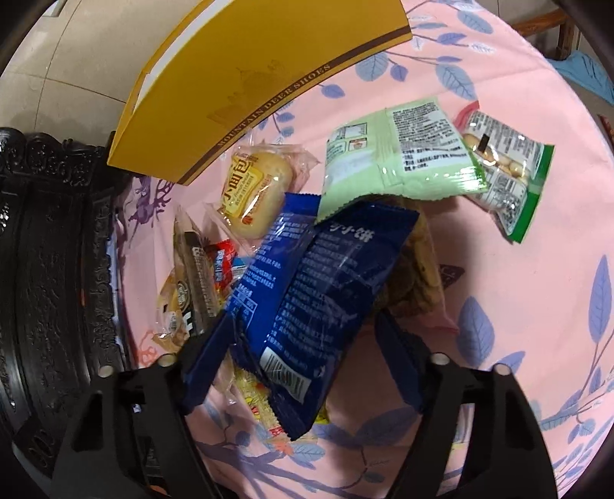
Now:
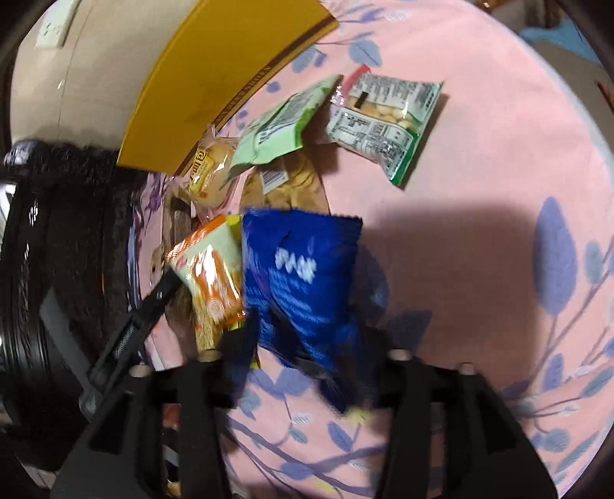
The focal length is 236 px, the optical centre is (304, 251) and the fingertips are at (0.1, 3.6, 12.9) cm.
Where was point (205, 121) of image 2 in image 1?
[233, 120]
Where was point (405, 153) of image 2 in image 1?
[521, 211]
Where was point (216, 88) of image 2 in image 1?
[259, 79]
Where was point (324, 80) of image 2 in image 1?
[429, 103]
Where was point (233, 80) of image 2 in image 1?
[285, 72]
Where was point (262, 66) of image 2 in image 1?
[323, 63]
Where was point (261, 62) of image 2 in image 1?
[324, 57]
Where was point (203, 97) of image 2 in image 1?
[241, 88]
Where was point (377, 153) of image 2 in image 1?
[501, 207]
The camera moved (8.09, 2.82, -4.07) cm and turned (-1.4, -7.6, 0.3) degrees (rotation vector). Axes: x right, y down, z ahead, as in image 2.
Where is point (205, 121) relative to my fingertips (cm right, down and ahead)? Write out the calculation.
Same point in image 1: (233, 120)
Lens distortion: too large to triangulate
Estimated depth ~ 24.7 cm
Right of the camera ~ -12.6 cm
Down from the camera ~ -16.4 cm
Offset = (right, down, depth) - fingertips = (-12.6, -16.4, 24.7) - (0.1, 3.6, 12.9) = (-12.7, -20.0, 11.8) cm
Is that point where the fingertips would close? no
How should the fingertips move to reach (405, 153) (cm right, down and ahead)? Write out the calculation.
Same point in image 1: (521, 211)
Lens distortion: too large to triangulate
Estimated depth ~ 11.3 cm
Right of the camera ~ 5.5 cm
Down from the camera ~ -5.4 cm
Offset = (right, down, depth) - fingertips = (5.5, -5.4, 11.3) - (0.1, 3.6, 12.9) = (5.4, -9.0, -1.6) cm
Is that point where the fingertips would close? no
